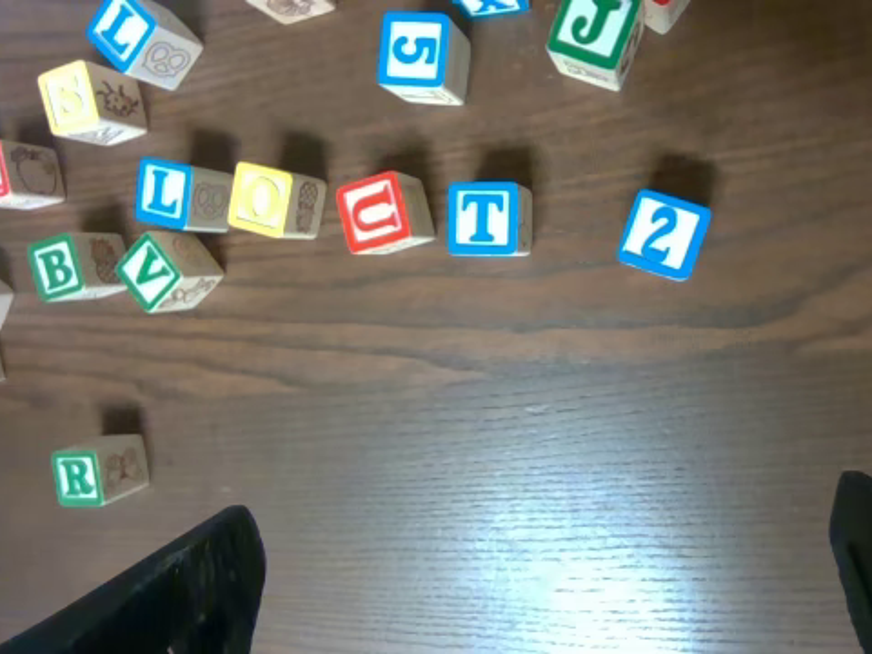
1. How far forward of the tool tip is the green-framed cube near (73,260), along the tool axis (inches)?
Looks like 8.2 inches.
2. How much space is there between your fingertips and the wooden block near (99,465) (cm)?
31.2 centimeters, roughly.
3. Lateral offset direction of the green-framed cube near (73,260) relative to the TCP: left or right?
It's left for the green-framed cube near (73,260).
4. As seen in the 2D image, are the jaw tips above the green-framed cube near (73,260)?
No.
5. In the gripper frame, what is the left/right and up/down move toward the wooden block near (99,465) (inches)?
Aligning the claw with the wooden block near (99,465) in the gripper's frame takes 8.9 inches to the left and 4.9 inches down.
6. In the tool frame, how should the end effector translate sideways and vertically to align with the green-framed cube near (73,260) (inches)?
Shift 9.1 inches to the left and 0.9 inches down.
